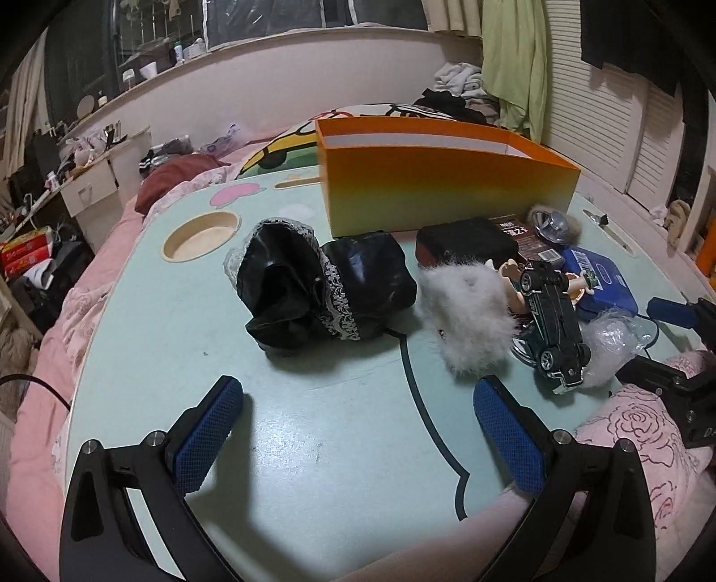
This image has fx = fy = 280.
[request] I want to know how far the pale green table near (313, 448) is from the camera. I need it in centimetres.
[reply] Approximately 9.8 centimetres
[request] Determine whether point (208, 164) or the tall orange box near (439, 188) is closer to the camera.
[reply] The tall orange box near (439, 188)
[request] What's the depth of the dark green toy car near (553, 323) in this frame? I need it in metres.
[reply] Approximately 0.103 metres
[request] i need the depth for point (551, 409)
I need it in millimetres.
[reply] Approximately 99 millimetres
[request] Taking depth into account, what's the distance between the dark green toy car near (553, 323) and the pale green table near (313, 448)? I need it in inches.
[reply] Approximately 4.6 inches
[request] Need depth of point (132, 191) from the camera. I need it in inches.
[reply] Approximately 35.5 inches
